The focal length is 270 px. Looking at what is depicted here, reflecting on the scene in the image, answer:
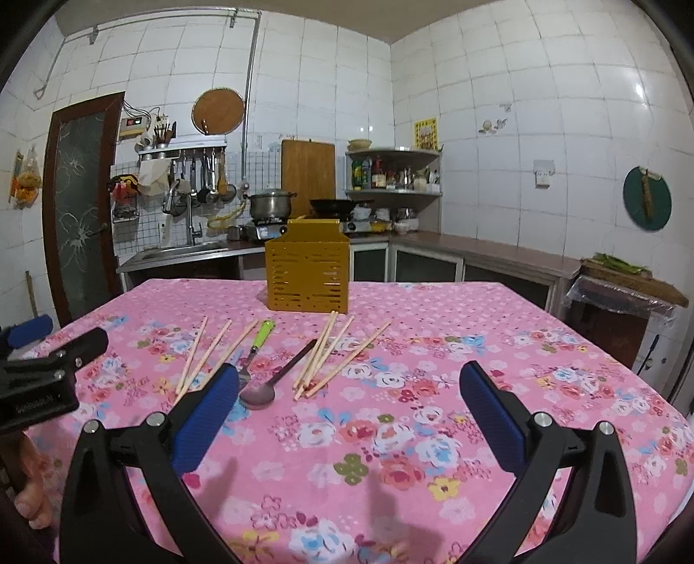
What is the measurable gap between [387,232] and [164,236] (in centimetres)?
151.8

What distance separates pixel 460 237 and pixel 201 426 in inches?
76.80

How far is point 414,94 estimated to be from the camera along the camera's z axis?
1857 millimetres

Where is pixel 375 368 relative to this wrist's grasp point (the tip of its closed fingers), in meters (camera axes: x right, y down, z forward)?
(0.033, 0.067, 0.190)

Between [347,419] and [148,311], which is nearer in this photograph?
[347,419]

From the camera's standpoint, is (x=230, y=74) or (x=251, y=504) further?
(x=230, y=74)

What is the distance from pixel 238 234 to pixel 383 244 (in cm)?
91.0

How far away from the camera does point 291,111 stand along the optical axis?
165.1 cm

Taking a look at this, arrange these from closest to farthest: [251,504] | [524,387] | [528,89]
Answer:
[251,504] < [524,387] < [528,89]

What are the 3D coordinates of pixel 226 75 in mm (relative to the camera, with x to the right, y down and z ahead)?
(-855, -1479, 1302)

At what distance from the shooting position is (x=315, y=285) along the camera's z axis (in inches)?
18.97

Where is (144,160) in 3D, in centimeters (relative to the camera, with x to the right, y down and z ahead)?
(-123.3, -75.7, 113.8)

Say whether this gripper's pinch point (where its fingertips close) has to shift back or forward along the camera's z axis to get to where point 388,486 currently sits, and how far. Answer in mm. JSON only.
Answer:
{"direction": "forward", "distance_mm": 29}

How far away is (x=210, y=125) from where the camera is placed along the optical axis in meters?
1.36

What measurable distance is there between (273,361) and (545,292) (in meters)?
1.08

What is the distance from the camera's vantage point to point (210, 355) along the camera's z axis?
0.33 metres

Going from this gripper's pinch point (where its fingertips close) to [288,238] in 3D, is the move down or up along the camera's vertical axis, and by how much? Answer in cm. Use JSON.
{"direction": "up", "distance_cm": 13.1}

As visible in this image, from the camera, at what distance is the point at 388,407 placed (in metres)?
0.25

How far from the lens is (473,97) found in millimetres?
1426

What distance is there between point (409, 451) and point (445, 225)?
6.476 feet

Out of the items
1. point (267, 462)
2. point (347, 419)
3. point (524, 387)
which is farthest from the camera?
point (524, 387)

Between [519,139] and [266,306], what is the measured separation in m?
1.75

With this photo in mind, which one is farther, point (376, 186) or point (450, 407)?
point (376, 186)

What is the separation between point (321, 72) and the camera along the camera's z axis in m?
1.66

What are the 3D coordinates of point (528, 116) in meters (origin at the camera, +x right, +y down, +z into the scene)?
(1.142, -1.065, 1.144)

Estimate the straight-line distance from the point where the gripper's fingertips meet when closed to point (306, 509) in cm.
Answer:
12.6

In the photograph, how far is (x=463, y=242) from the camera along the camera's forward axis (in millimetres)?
1485
